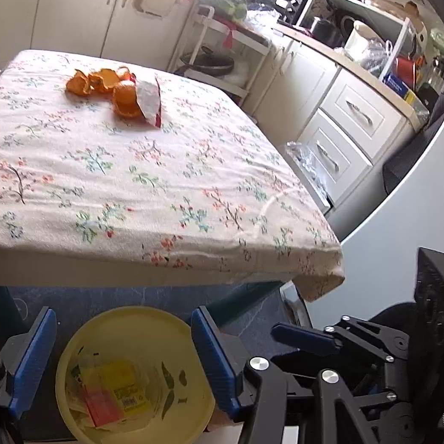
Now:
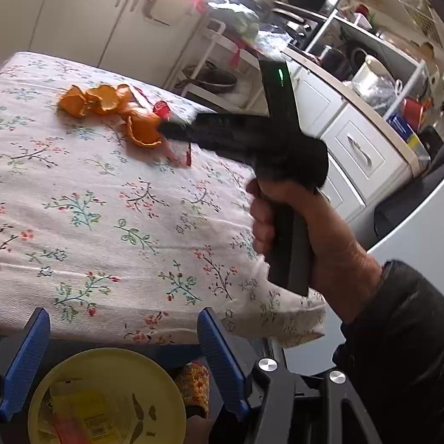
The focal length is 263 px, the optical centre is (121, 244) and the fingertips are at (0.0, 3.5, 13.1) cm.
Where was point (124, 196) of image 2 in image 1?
[132, 150]
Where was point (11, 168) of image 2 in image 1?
[29, 134]
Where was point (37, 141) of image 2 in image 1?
[50, 114]
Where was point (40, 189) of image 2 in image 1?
[57, 146]
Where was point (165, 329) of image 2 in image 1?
[181, 251]
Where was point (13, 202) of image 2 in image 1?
[33, 157]
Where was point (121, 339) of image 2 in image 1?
[140, 259]
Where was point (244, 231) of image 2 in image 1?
[249, 178]
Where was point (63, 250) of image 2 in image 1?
[81, 187]
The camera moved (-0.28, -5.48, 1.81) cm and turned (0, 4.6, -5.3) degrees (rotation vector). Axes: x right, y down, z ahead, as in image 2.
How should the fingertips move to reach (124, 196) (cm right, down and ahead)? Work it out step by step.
Match in image 1: (132, 150)
Lens distortion: too large to triangulate
Depth ~ 25.6 cm
Right of the camera = (x - centre x) * depth / focal length = (124 - 121) * 25.6 / 263 = 0.3 cm
Down from the camera = (y - centre y) * depth / focal length = (196 - 244) * 25.6 / 263 = -4.7 cm
From the fingertips = (right, down, depth) - fingertips = (0.3, -4.7, 25.6) - (0.0, 3.5, 13.1) = (0.3, -8.2, 12.5) cm
Between the fingers? no
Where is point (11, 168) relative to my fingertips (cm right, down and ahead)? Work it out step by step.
Match in image 1: (29, 134)
Lens distortion: too large to triangulate
Depth ~ 21.6 cm
Right of the camera ~ -10.0 cm
Down from the camera ~ -6.9 cm
From the fingertips = (right, down, depth) - fingertips = (-10.0, -6.9, 21.6) - (0.0, 3.5, 13.1) = (-10.0, -10.4, 8.5) cm
Between the fingers? no
